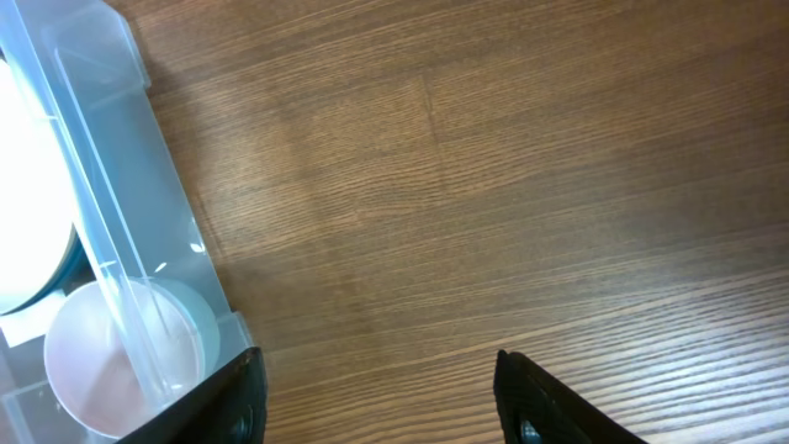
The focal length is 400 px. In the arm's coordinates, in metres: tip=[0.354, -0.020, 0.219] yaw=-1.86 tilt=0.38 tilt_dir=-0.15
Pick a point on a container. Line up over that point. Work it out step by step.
Container: pixel (67, 41)
Where the gripper would land: (406, 248)
Gap right in the image ≈ -0.208 m
Gap up in the image ≈ 0.134 m
Image right, in the arm's axes = (cos(yaw), sin(yaw)) = (cos(-1.86), sin(-1.86)) = (-0.285, -0.958)
Image up, in the arm's axes = (-sin(yaw), cos(yaw)) = (0.958, -0.285)
Move = gap right · image right + gap up · image up = -0.208 · (-0.285, -0.958) + 0.134 · (0.958, -0.285) = (0.188, 0.161) m
New position = tip + move = (0.354, -0.020) + (0.188, 0.161) = (0.542, 0.141) m
Distance to move = √(0.188² + 0.161²) = 0.248 m
Lined up already (within 0.02 m)? 0.248 ≥ 0.02, so no
